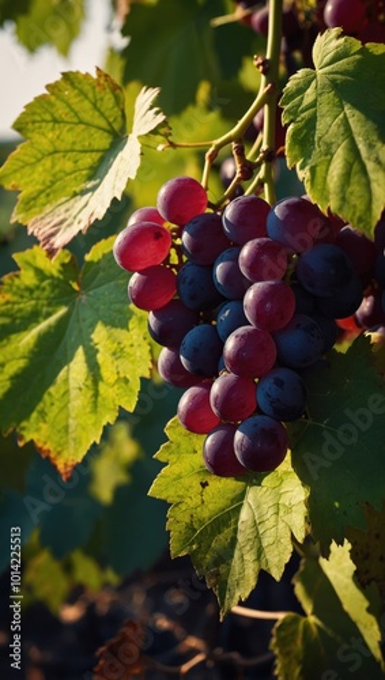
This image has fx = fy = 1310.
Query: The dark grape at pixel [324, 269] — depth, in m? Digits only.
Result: 0.502
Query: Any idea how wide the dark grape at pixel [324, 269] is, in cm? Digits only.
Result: 2.1
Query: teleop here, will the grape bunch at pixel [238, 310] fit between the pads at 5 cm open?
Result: no
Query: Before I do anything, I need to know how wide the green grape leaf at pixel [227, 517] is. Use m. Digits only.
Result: 0.069
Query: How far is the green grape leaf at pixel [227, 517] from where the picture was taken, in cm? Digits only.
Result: 52.1
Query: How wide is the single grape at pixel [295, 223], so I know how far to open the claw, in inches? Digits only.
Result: 0.8
